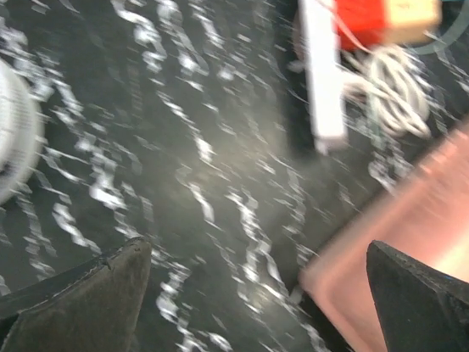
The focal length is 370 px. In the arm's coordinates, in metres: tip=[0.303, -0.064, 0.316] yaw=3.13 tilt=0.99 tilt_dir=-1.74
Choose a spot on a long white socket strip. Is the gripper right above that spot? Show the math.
Long white socket strip: at (325, 80)
Spot straight below the gripper: (199, 239)
Offset right in the picture ≈ 0.128 m
Offset up in the picture ≈ 0.176 m
Picture right, in the arm's axes = (cos(yaw), sin(yaw)) = (cos(3.13), sin(3.13)) = (-1.000, 0.012)
Picture up, in the arm's axes = (-sin(yaw), cos(yaw)) = (-0.012, -1.000)
Move = offset right × picture right + offset up × picture up = 0.128 × (-1.000, 0.012) + 0.176 × (-0.012, -1.000) = (-0.130, -0.174) m
Goal = tip + move = (0.303, -0.064) + (-0.130, -0.174) = (0.173, -0.238) m
Distance to move = √((-0.130)² + (-0.174)²) = 0.217 m
Lined up (within 0.02 m)? 0.217 ≥ 0.02, so no
